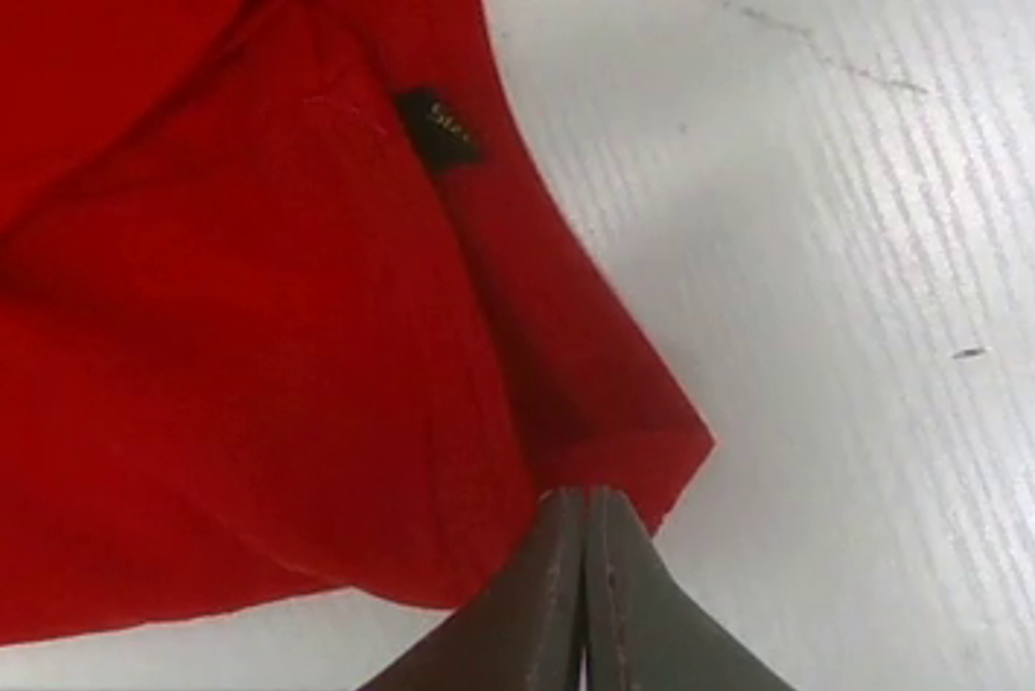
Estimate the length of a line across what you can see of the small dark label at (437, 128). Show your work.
Real size ≈ 1.6 cm
Edges: (417, 88), (456, 166)
Size in pixels = √((456 - 417)² + (166 - 88)²) = 87 px
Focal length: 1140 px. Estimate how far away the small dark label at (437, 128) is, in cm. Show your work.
Depth = focal length × real size / size in pixels = 1140 × 1.6 / 87 = 21.0 cm
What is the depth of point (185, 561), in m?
0.232
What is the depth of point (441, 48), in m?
0.216
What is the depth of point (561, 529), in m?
0.126
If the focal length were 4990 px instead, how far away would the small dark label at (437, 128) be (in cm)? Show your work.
Depth = focal length × real size / size in pixels = 4990 × 1.6 / 87 = 91.8 cm
